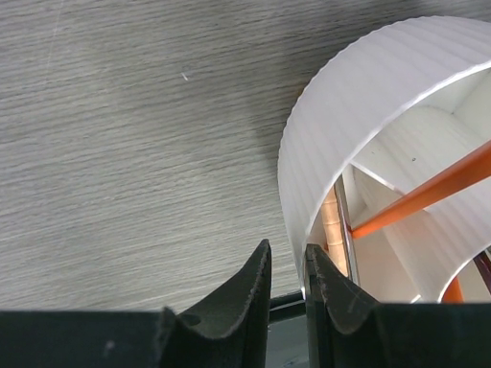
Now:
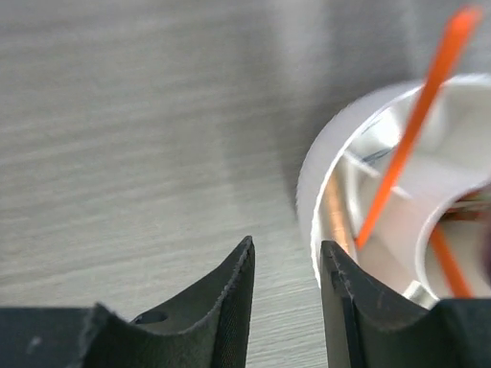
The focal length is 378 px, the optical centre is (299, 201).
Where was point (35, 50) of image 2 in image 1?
out of view
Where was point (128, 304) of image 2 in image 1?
[27, 64]
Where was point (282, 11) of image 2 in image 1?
out of view
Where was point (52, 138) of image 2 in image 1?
out of view
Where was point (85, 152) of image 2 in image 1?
out of view
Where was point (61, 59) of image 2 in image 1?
out of view
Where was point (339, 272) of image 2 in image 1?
on the gripper
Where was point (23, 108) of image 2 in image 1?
out of view
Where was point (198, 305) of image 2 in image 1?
on the gripper
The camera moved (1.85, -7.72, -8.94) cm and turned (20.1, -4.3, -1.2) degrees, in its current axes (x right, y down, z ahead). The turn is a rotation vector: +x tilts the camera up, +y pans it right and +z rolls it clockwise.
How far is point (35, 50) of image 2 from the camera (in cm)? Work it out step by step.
Same point in image 1: out of view, so can't triangulate
Estimated depth ≈ 22.7 cm
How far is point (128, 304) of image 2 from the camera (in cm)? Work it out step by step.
Same point in image 1: (27, 64)
Lens distortion: small
Without the rotation = (27, 64) rotated by (-20.1, 4.3, 1.2) degrees = (84, 200)
Parallax in y = 200 − 304 = -104 px
Pixels from centre = 200 − 201 = -1 px
Depth = (focal length × move down − pixels from centre × move ahead) ÷ parallax = (378 × (-7.72) − (-1) × (-8.94)) ÷ (-104) = (-2918.16 − 8.94) ÷ (-104) = -2927.1 ÷ (-104) = 28.1 cm
